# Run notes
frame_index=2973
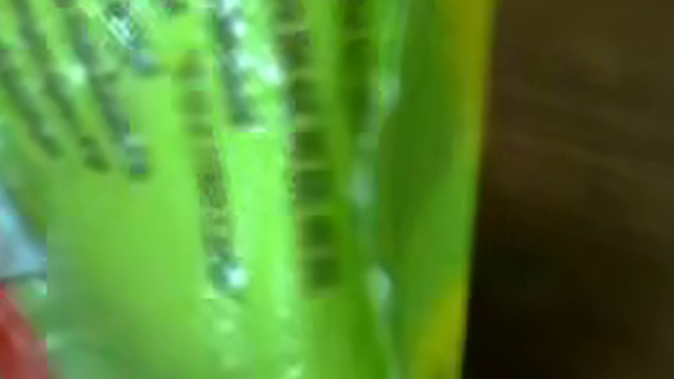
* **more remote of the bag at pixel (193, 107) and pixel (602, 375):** Pixel (602, 375)
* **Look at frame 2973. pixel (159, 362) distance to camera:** 8 centimetres
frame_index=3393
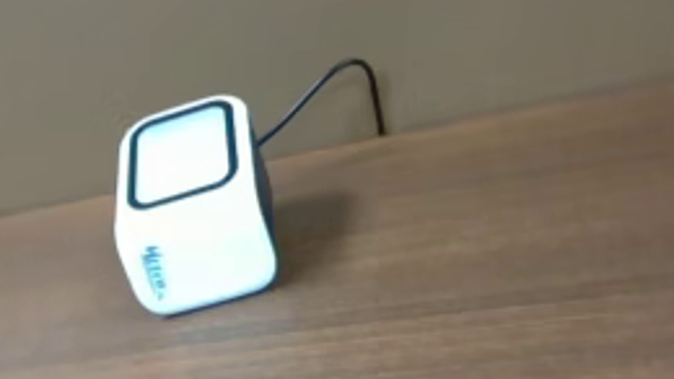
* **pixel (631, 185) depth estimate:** 48 centimetres
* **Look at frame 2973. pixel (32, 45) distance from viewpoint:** 7 centimetres
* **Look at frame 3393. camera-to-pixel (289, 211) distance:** 58 centimetres
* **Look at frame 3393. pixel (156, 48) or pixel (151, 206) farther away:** Pixel (156, 48)
